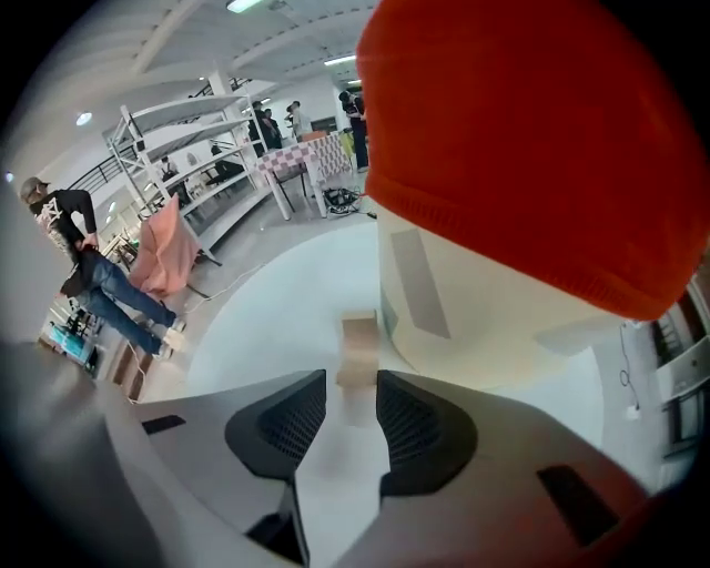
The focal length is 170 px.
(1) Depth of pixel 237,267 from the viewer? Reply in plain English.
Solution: From the viewpoint of this photo, pixel 237,267 is 141.8 cm away.
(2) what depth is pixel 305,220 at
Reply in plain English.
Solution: Measured from the camera, pixel 305,220 is 172.2 cm away.
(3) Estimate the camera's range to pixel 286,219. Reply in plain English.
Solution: Pixel 286,219 appears at a camera distance of 179.4 cm.
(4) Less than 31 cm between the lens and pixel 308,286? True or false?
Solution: true
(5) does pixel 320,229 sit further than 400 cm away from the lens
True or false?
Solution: false
